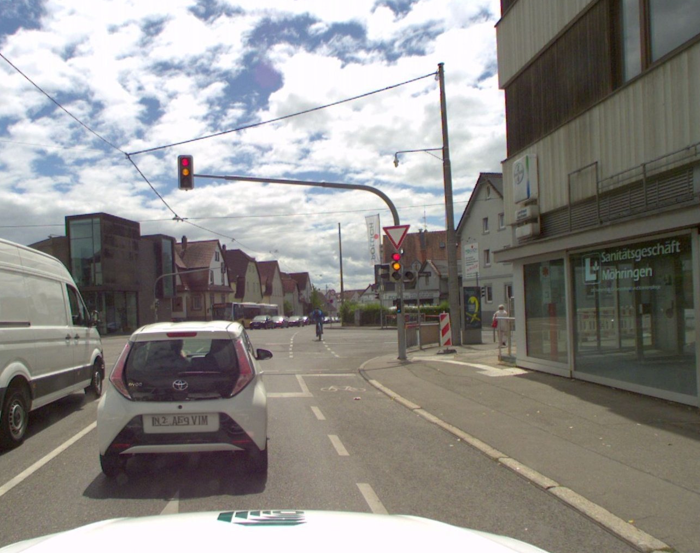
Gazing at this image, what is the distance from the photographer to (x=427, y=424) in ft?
24.4

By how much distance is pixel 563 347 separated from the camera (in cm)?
1073

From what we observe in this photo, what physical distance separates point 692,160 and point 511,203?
4.89 metres

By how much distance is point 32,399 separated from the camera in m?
6.16

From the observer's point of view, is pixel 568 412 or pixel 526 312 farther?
pixel 526 312

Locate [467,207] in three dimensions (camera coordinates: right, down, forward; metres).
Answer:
(9.79, -5.97, 50.79)

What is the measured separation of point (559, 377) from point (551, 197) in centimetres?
329

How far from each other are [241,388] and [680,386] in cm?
628

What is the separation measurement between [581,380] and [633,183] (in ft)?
11.1

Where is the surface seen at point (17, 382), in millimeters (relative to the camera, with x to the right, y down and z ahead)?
(-4307, 1335, 6110)

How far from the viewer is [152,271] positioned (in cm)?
4818

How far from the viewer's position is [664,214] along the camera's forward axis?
7.67 m

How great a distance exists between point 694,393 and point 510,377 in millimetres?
3558

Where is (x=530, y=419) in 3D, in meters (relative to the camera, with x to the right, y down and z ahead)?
(2.28, 1.89, 7.47)

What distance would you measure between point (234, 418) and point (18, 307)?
3578 millimetres

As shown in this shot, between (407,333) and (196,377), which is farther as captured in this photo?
(407,333)

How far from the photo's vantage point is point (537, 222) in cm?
1109

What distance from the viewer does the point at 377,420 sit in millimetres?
7653

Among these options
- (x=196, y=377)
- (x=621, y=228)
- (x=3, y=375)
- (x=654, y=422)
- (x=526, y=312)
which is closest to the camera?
(x=196, y=377)

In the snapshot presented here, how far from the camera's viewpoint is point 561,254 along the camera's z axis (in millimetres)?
10655

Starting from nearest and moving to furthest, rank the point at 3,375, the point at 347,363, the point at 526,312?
1. the point at 3,375
2. the point at 526,312
3. the point at 347,363

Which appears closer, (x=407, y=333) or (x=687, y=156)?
(x=687, y=156)

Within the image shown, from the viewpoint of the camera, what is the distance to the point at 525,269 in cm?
1217
